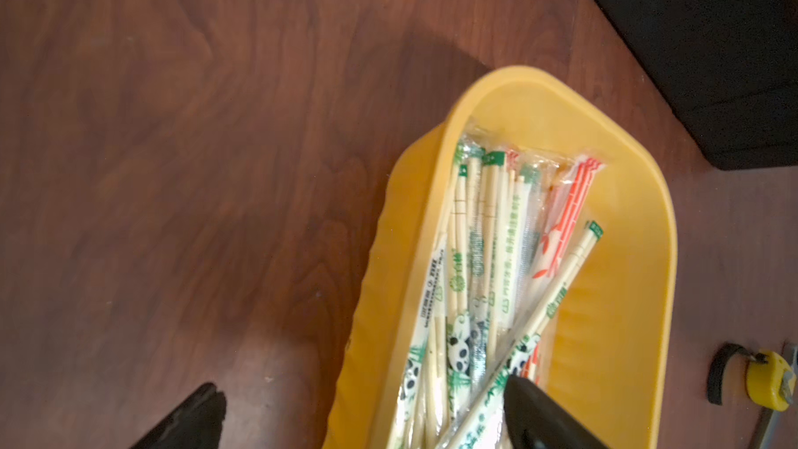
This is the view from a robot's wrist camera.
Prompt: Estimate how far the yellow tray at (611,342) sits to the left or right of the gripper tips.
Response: Right: 15.4 cm.

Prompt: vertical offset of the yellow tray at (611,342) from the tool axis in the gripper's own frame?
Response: Down: 6.5 cm.

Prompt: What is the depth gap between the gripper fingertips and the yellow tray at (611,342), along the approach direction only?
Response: ~7.2 cm.

